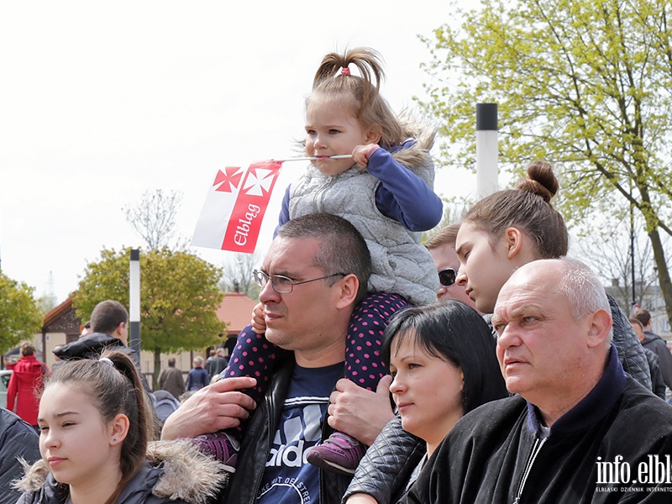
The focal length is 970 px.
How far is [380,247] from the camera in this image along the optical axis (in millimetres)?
3695

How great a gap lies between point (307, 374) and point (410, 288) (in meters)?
0.51

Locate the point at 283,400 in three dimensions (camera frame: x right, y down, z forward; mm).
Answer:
(-193, 544, 3560)

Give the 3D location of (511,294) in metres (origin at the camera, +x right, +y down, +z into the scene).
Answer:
(0.46, 0.11, 2.52)

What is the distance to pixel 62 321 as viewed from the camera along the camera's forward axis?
169 ft

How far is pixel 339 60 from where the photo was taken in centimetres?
393

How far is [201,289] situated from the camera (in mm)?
37022

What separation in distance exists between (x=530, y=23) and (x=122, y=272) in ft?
63.2

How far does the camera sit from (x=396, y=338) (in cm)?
312

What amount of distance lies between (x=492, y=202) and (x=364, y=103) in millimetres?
708

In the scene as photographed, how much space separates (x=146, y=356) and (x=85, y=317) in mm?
15553

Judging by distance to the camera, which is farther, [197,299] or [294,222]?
[197,299]

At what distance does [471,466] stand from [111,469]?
4.91ft

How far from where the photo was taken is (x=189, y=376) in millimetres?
18609

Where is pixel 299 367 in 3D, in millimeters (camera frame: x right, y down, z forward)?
(-137, 434, 3643)

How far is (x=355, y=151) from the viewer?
3556mm

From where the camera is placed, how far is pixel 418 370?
3033 mm

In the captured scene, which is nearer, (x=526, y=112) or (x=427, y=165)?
(x=427, y=165)

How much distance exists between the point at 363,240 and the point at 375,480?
3.24ft

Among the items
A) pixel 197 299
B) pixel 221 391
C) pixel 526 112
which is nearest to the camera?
pixel 221 391

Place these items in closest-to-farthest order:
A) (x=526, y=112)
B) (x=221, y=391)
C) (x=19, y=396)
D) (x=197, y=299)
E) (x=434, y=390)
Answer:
(x=434, y=390) → (x=221, y=391) → (x=19, y=396) → (x=526, y=112) → (x=197, y=299)

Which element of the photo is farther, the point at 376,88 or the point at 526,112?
the point at 526,112

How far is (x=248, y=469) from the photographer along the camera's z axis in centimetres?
344
